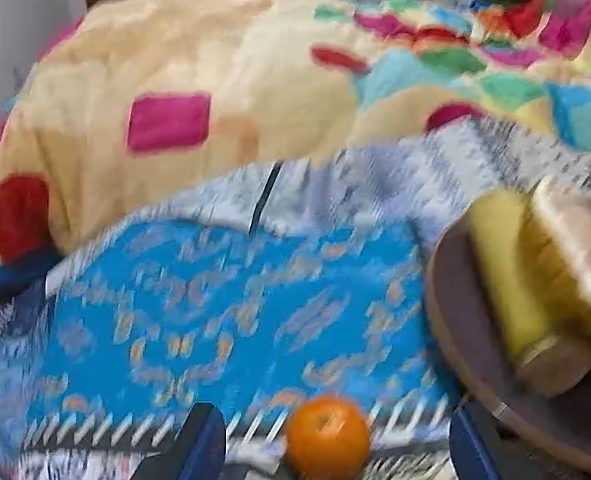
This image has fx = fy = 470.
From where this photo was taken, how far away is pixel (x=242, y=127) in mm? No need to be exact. Around 460 mm
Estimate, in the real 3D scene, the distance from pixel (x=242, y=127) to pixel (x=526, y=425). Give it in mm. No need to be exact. Around 387 mm
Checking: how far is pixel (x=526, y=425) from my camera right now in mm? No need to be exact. Around 150 mm
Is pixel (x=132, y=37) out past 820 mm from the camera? No
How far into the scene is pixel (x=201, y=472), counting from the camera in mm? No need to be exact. Around 90 mm
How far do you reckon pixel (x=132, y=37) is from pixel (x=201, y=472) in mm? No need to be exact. Around 607 mm
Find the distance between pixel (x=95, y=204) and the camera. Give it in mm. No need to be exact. Around 478 mm
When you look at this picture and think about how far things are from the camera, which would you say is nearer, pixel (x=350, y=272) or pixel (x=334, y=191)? Pixel (x=350, y=272)
